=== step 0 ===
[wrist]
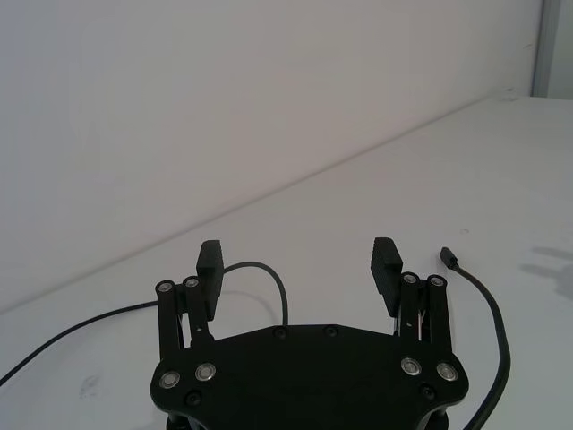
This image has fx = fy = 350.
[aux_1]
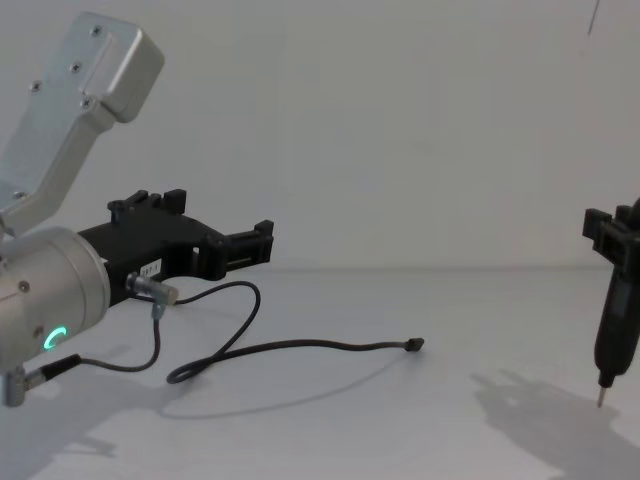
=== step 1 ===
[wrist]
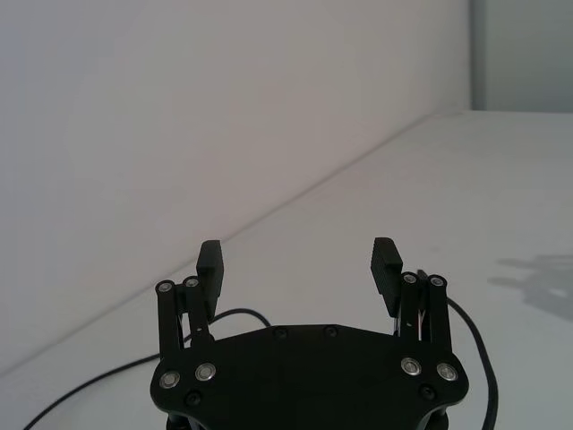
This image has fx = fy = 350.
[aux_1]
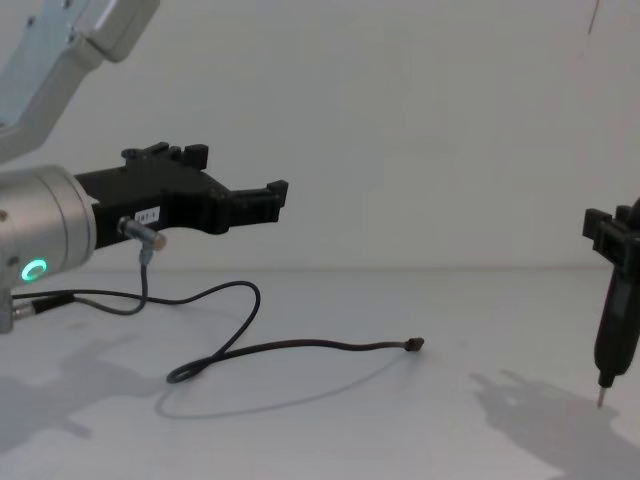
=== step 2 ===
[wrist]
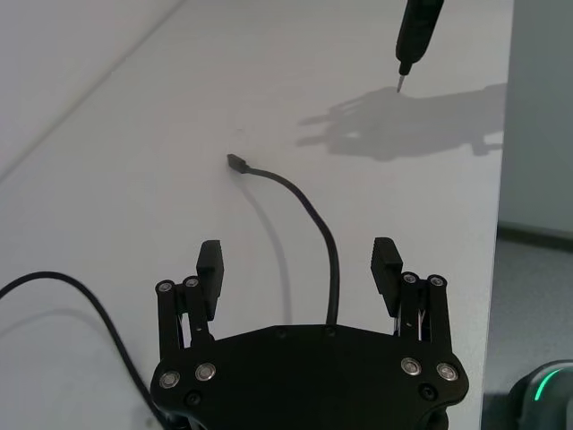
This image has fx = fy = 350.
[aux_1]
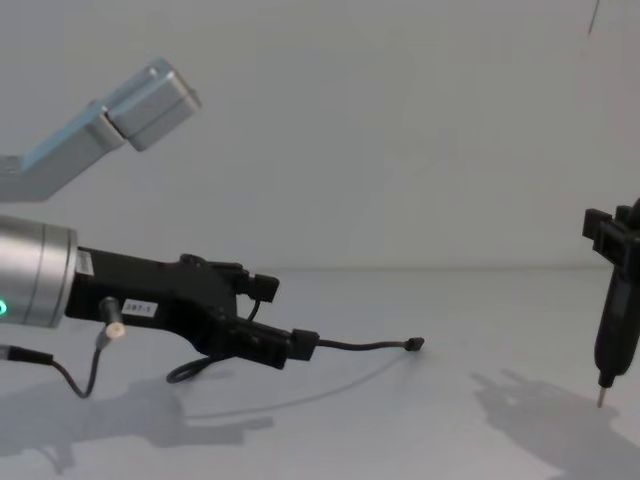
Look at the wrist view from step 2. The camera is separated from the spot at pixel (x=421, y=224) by 26 centimeters.
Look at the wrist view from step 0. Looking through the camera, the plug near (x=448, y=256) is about 34 centimeters away.
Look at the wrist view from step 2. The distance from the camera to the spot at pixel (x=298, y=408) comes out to 9 centimeters.
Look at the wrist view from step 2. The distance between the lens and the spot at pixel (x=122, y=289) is 29 centimeters.
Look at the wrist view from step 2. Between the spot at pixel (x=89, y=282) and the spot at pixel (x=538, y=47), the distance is 87 centimeters.
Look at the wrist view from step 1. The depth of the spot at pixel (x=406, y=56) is 71 centimeters.
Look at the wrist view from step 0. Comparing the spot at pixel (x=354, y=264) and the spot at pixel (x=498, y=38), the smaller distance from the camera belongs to the spot at pixel (x=354, y=264).
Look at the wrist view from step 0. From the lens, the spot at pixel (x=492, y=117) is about 64 centimeters away.
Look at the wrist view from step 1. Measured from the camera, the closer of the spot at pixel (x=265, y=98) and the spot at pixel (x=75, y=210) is the spot at pixel (x=75, y=210).
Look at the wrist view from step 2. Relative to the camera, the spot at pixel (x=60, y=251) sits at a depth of 33 centimeters.
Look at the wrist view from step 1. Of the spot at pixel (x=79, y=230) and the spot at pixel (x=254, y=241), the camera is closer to the spot at pixel (x=79, y=230).
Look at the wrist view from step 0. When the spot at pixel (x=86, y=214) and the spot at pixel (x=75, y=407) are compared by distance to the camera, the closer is the spot at pixel (x=75, y=407).
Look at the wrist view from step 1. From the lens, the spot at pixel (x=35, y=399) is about 38 centimeters away.
